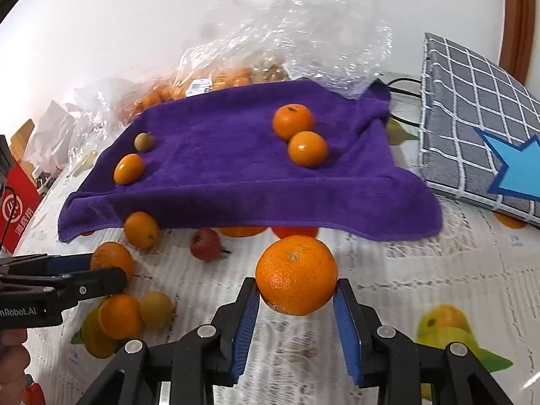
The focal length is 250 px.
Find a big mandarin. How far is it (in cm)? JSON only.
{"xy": [296, 272], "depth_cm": 10.2}
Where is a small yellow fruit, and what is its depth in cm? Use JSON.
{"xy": [156, 306], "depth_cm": 13.7}
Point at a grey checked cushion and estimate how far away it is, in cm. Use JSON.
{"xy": [470, 95], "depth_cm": 23.5}
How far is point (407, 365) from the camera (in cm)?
5.7
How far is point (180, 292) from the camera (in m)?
0.161
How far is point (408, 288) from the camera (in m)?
0.145
